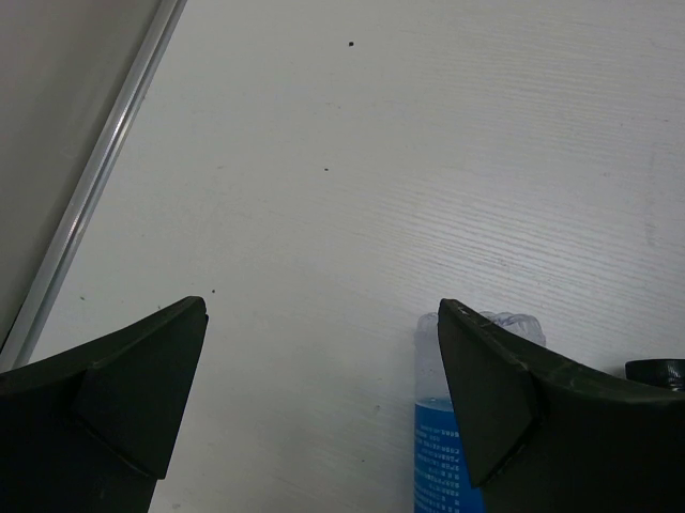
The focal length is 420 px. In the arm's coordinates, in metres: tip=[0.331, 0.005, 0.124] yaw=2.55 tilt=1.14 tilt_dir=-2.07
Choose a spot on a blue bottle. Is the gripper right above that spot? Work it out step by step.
Blue bottle: at (443, 491)
Where the gripper would land: (362, 333)
Gap right in the picture ≈ 0.042 m
Gap up in the picture ≈ -0.073 m
Picture right, in the arm's axes = (cos(yaw), sin(yaw)) = (cos(2.55), sin(2.55)) = (-0.830, 0.558)
Picture up, in the arm's axes = (-sin(yaw), cos(yaw)) = (-0.558, -0.830)
Move = gap right · picture right + gap up · picture up = 0.042 · (-0.830, 0.558) + (-0.073) · (-0.558, -0.830) = (0.006, 0.084) m
Goal = tip + move = (0.331, 0.005) + (0.006, 0.084) = (0.337, 0.089) m
Length of the move = √(0.006² + 0.084²) = 0.084 m
Lined up (within 0.02 m)? 0.084 ≥ 0.02, so no
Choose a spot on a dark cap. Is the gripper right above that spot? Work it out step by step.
Dark cap: at (657, 373)
Where the gripper would land: (362, 333)
Gap right in the picture ≈ 0.143 m
Gap up in the picture ≈ -0.023 m
Picture right, in the arm's axes = (cos(yaw), sin(yaw)) = (cos(2.55), sin(2.55)) = (-0.830, 0.558)
Picture up, in the arm's axes = (-sin(yaw), cos(yaw)) = (-0.558, -0.830)
Move = gap right · picture right + gap up · picture up = 0.143 · (-0.830, 0.558) + (-0.023) · (-0.558, -0.830) = (-0.106, 0.099) m
Goal = tip + move = (0.331, 0.005) + (-0.106, 0.099) = (0.225, 0.104) m
Length of the move = √((-0.106)² + 0.099²) = 0.145 m
Lined up (within 0.02 m)? 0.145 ≥ 0.02, so no
